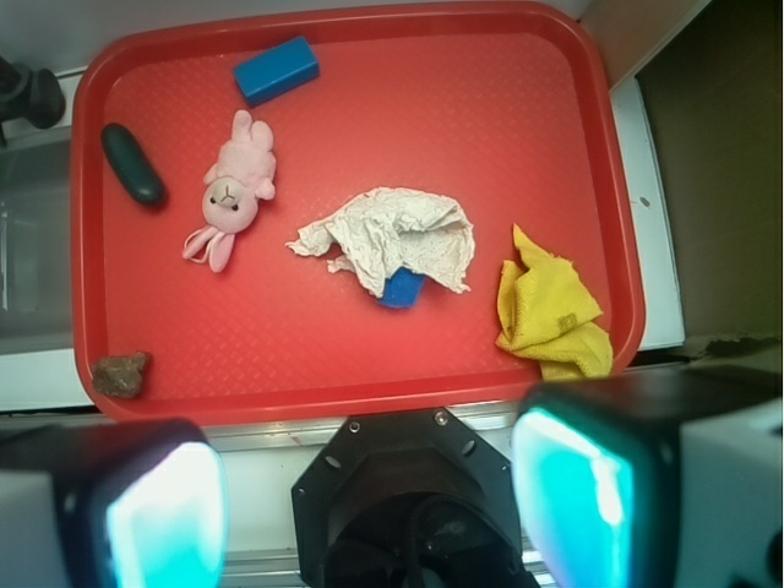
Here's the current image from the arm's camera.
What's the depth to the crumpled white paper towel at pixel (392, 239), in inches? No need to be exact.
11in
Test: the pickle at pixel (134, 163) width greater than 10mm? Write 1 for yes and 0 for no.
1
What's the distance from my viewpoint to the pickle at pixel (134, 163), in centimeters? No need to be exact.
30cm
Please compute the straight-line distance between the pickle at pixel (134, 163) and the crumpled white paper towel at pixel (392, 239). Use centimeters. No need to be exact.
20cm
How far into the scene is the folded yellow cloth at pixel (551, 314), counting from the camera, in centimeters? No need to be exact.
28cm
